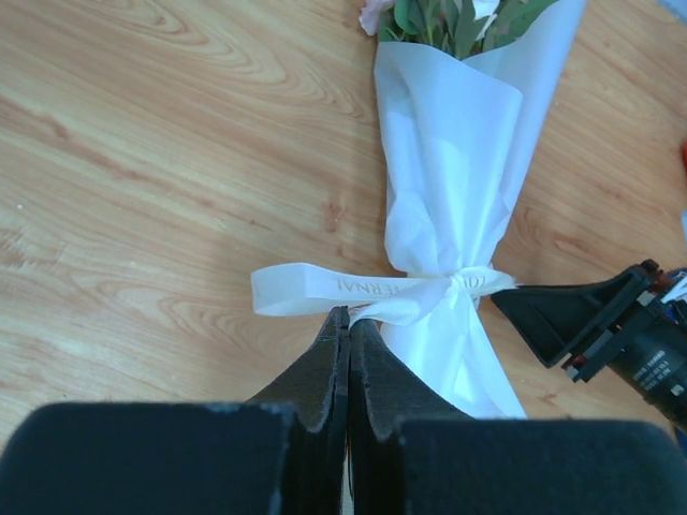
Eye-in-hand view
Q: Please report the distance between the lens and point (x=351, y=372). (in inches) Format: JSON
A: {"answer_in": 3.7}
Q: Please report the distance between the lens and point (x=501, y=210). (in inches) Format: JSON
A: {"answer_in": 13.6}
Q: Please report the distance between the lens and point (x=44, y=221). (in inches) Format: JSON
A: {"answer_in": 12.7}
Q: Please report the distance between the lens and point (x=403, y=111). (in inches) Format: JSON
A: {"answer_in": 14.4}
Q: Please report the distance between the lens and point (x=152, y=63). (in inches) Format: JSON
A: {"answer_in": 14.0}
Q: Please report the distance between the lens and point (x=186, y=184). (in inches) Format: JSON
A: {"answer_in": 14.1}
